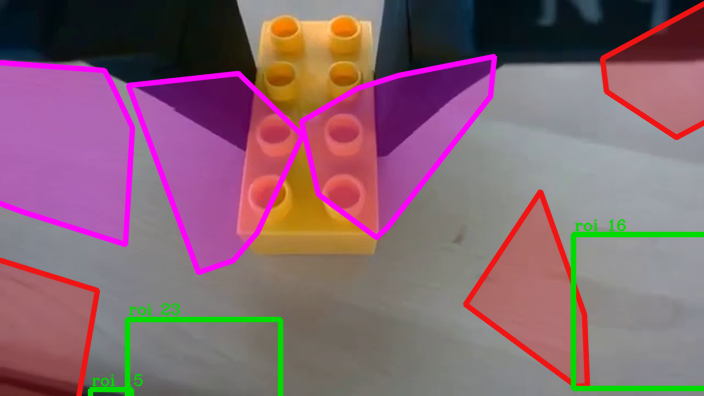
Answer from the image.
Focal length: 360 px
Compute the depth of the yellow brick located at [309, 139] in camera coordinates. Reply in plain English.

That's 82 millimeters.

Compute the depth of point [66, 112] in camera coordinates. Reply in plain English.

Close to 99 millimeters.

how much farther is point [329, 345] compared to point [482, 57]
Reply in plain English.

About 41 millimeters.

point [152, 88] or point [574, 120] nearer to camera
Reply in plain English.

Point [152, 88], I think.

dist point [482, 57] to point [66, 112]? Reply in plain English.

Straight line: 114 millimeters.

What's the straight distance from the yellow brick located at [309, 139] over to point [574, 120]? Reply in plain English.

Somewhere around 77 millimeters.

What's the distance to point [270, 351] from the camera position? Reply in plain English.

Roughly 75 millimeters.

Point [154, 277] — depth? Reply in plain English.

It's about 81 millimeters away.

